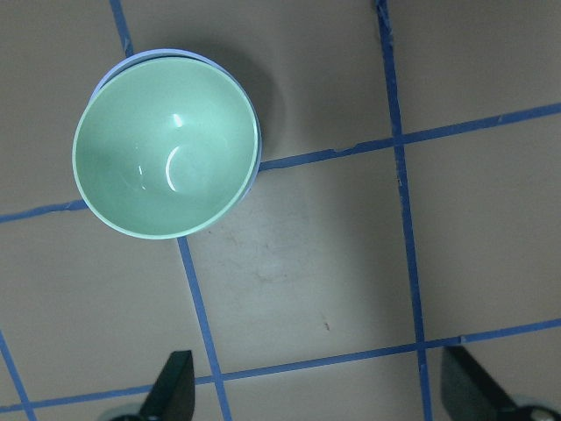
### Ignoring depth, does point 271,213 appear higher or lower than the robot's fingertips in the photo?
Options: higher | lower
higher

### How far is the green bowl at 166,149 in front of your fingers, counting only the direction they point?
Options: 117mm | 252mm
252mm

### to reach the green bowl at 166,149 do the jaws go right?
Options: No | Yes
No

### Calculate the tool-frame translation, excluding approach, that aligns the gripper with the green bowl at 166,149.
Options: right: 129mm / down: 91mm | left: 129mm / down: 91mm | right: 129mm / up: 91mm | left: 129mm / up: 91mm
left: 129mm / up: 91mm

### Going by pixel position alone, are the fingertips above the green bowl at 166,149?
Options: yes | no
no

